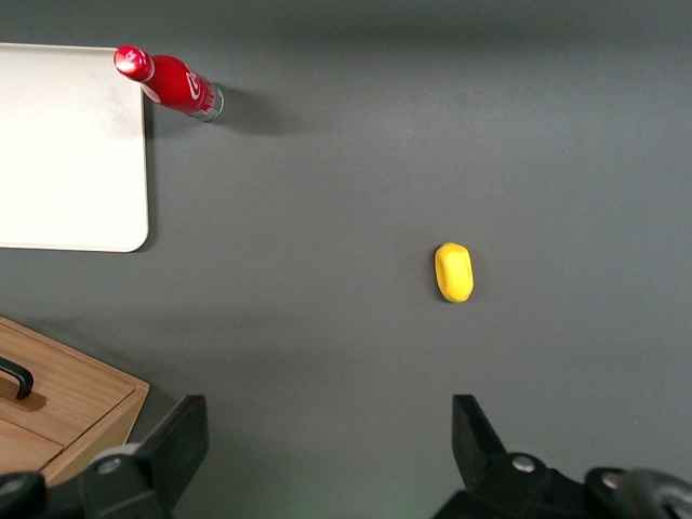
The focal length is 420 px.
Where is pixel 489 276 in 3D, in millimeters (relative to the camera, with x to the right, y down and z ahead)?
(197, 23, 593)

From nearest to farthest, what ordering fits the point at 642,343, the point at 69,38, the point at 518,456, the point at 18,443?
1. the point at 518,456
2. the point at 18,443
3. the point at 69,38
4. the point at 642,343

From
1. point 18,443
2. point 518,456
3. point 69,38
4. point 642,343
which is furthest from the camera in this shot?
point 642,343

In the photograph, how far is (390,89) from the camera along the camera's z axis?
0.55 m

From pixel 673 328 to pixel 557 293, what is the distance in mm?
185

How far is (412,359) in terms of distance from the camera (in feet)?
2.02

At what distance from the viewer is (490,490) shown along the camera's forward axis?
0.08m

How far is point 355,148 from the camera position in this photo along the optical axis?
22.15 inches

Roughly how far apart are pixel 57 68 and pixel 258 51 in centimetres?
26.7

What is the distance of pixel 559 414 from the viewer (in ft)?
2.07

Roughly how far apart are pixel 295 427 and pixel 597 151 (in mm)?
587

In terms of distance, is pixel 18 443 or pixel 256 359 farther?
pixel 256 359

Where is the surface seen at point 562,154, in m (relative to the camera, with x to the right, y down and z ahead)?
(0.289, -0.145, 0.565)

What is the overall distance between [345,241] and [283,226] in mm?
88

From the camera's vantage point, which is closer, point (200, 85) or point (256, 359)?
point (200, 85)

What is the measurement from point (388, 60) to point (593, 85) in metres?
0.28

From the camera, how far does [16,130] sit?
0.56m

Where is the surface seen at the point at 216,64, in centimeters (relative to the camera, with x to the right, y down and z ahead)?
(-17.6, -25.7, 54.4)

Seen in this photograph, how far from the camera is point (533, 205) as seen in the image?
1.892 feet

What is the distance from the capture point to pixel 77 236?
58.2 cm

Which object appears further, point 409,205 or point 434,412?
point 434,412

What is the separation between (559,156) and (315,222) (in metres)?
0.35

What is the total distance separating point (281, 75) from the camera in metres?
0.55
